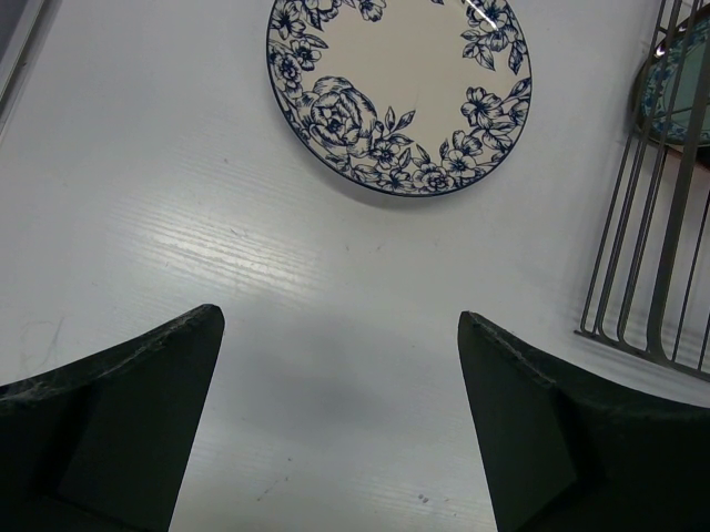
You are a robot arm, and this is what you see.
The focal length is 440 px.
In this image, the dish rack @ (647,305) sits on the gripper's right.
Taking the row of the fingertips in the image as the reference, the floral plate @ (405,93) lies above it.
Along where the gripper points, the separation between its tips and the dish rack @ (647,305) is 15.7 centimeters.
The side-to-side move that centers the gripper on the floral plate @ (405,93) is 4.5 centimeters right.
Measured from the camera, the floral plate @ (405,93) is 35.4 centimeters away.
